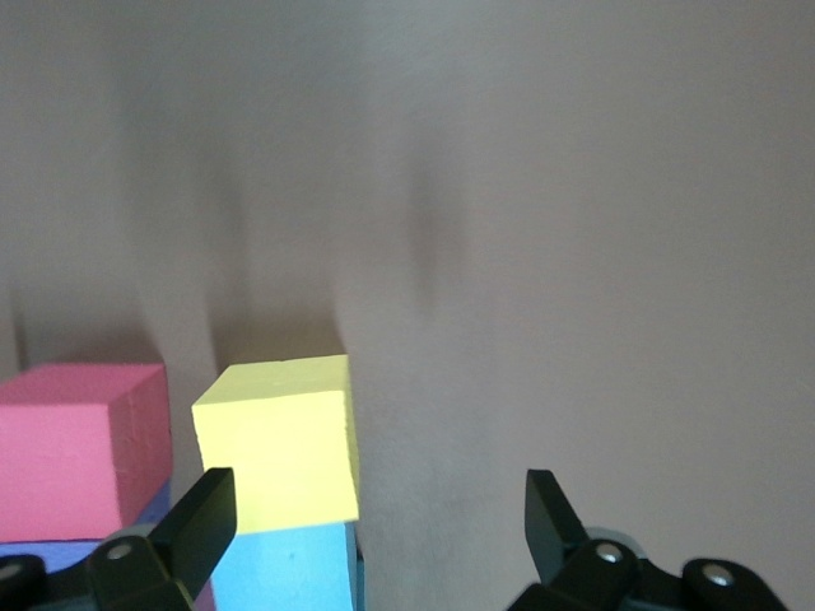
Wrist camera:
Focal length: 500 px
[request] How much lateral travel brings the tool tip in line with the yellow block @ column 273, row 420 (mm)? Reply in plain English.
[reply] Close to 43 mm to the left.
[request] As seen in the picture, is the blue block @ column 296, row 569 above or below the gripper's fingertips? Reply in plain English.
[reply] The blue block @ column 296, row 569 appears below the gripper's fingertips in the picture.
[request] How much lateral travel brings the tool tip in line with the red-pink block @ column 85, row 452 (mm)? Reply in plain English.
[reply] Close to 122 mm to the left.
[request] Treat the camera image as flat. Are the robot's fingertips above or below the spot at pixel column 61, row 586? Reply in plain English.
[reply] The robot's fingertips appear above the spot at pixel column 61, row 586 in the camera image.
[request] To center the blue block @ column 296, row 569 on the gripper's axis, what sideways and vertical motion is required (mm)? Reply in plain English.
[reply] Shift 39 mm to the left and 51 mm down.
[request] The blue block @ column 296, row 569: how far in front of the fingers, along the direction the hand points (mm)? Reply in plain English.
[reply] It's 38 mm.
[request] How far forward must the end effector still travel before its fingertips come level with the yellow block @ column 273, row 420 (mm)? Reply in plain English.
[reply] 25 mm in the pointing direction.
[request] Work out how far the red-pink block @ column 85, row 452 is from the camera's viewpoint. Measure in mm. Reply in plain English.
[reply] That's 198 mm.
